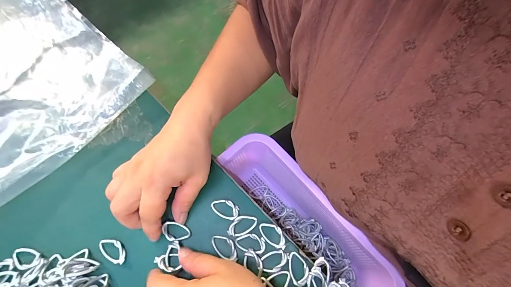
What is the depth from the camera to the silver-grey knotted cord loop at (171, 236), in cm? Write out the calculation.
Opposite edges: (162, 231), (191, 231)
Physical size parallel to the image plane ≈ 3.1 cm
Size in pixels = 191 − 162 = 29 px
Focal length ≈ 250 px
Distance = focal length × physical size / size in pixels = 250 × 3.1 / 29 = 26.7 cm
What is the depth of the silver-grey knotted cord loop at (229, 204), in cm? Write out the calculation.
Opposite edges: (211, 204), (239, 213)
Physical size parallel to the image plane ≈ 3.3 cm
Size in pixels = √((239 − 211)² + (213 − 204)²) = 29 px
Distance = focal length × physical size / size in pixels = 250 × 3.3 / 29 = 28.4 cm
